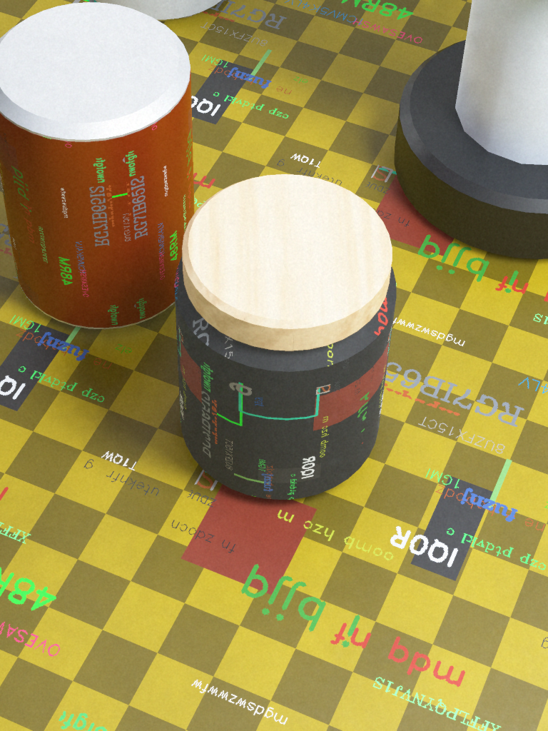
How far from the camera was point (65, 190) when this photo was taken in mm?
528

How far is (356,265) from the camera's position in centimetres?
48.1

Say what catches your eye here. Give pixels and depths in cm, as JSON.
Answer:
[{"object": "jar", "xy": [283, 334], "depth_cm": 46.8}]

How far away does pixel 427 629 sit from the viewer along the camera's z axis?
0.513 m

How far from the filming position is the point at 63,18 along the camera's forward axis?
54.2 cm

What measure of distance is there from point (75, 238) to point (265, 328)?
0.113m

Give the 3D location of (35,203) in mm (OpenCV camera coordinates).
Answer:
(-88, -59, 540)

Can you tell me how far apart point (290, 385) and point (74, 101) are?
5.01 inches

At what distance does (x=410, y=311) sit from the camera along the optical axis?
603 mm

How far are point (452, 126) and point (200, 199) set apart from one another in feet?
0.370

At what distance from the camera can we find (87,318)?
0.583 metres

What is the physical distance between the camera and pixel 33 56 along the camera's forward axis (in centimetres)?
52.8

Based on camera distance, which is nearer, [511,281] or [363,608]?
[363,608]

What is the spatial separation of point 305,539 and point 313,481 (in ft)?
0.070

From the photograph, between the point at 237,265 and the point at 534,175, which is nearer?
the point at 237,265

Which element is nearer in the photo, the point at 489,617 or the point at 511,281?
the point at 489,617

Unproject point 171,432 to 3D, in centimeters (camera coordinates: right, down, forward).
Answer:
(-3.9, 2.6, 56.2)

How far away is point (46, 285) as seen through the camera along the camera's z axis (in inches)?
22.68
